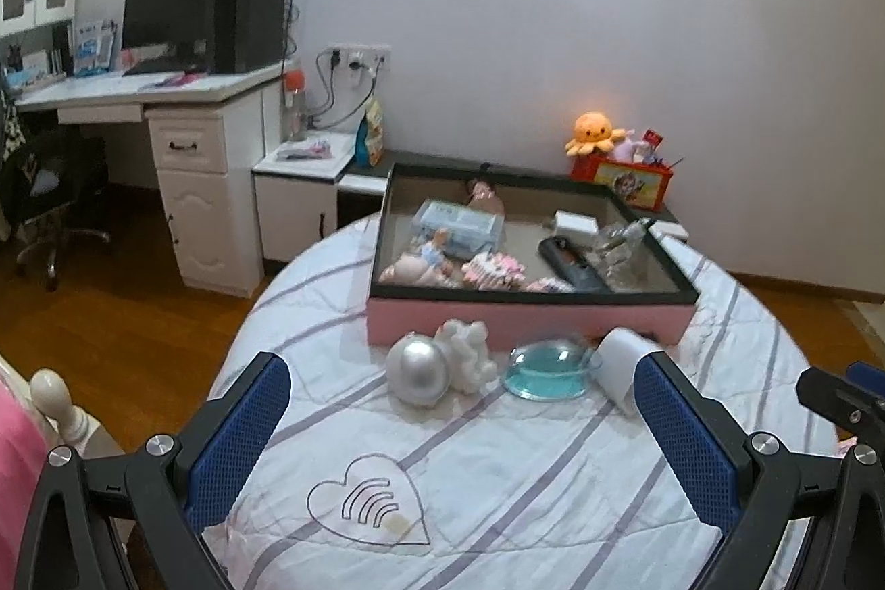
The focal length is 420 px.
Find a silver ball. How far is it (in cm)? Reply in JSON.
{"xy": [417, 371], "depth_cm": 25.4}
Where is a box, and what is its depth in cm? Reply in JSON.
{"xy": [661, 310], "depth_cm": 32.0}
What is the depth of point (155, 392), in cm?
90.2
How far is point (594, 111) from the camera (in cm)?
145.6
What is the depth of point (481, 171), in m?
0.498
